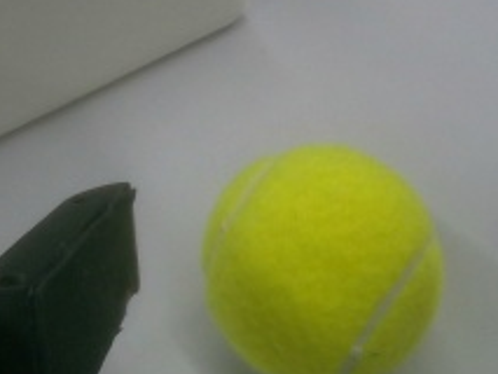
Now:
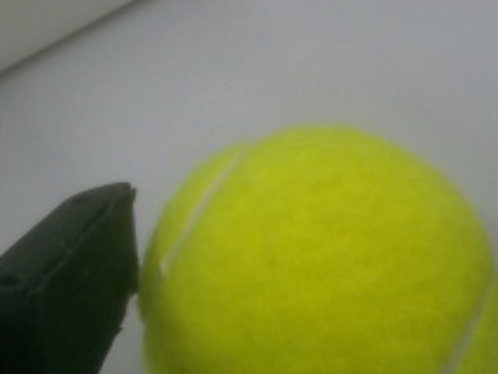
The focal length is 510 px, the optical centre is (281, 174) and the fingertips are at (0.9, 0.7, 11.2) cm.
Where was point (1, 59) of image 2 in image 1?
[70, 92]
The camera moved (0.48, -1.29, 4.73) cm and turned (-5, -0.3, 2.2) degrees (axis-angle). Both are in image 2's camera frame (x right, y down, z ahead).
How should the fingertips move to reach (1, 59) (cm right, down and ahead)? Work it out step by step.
In image 1: (70, 92)
Lens distortion: small
Without the rotation = (70, 92) rotated by (5, 0.3, -2.2) degrees = (66, 54)
Shift in x = 66 - 1 = 65 px
Pixels from centre = 66 - 281 = -215 px
Depth = (focal length * move right - pixels from centre * move ahead) / shift = (510 * 0.48 - (-215) * 4.73) / 65 = (244.8 - (-1016.95)) / 65 = 1261.75 / 65 = 19.4 cm
Right of the camera: about -10.8 cm
Down from the camera: about -4.4 cm
From the fingertips = (right, down, depth) - fingertips = (-10.8, -4.4, 19.4) - (0.9, 0.7, 11.2) = (-11.7, -5.1, 8.2) cm
Between the fingers? no
